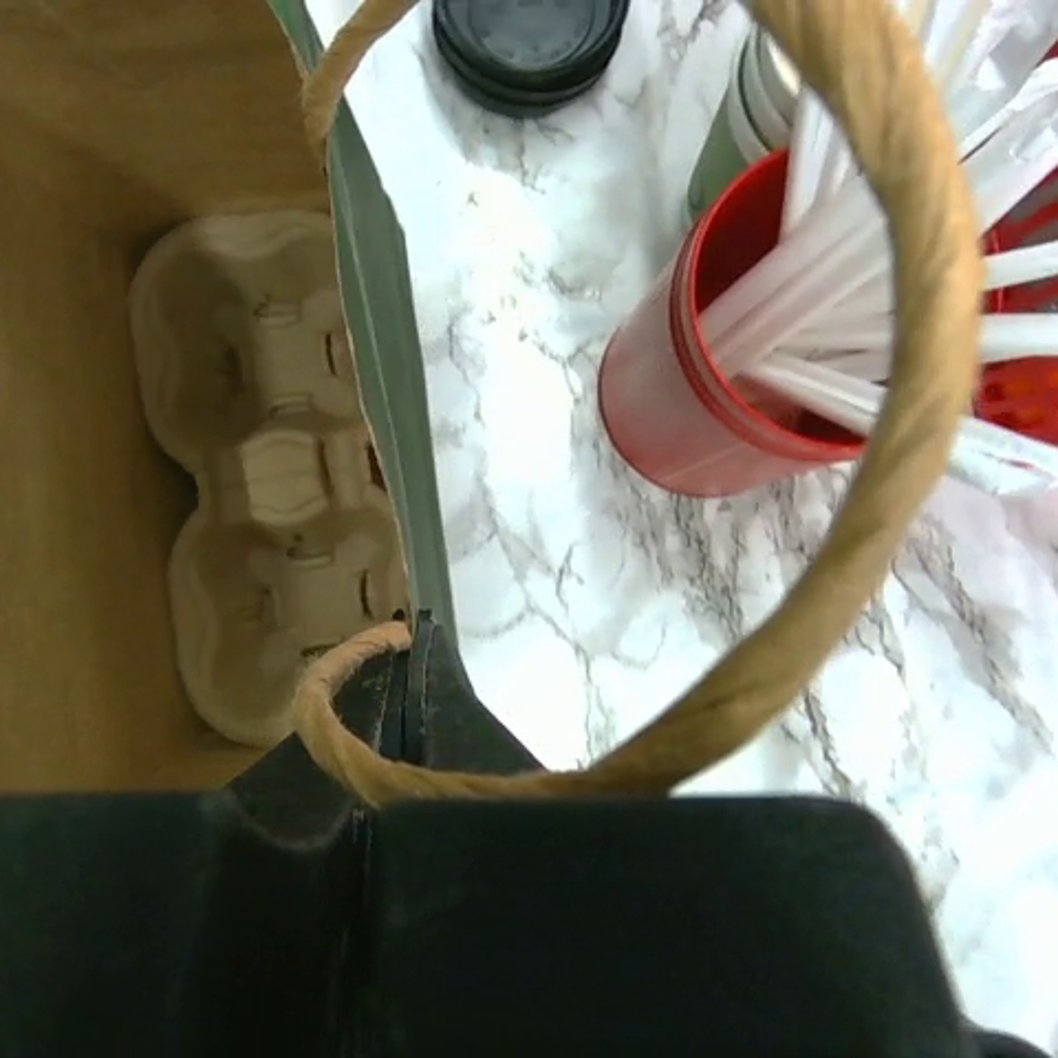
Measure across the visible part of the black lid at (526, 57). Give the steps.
True size ≈ 7.7 cm
Opposite edges: (444, 57), (609, 57)
Apparent size = 609 - 444 = 165 px
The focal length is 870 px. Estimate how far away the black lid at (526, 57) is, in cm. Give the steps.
Depth = focal length * true size / apparent size = 870 * 7.7 / 165 = 40.6 cm
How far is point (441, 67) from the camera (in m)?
0.437
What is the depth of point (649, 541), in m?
0.426
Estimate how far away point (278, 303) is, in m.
0.339
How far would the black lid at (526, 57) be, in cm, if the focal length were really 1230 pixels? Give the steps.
Depth = focal length * true size / apparent size = 1230 * 7.7 / 165 = 57.4 cm
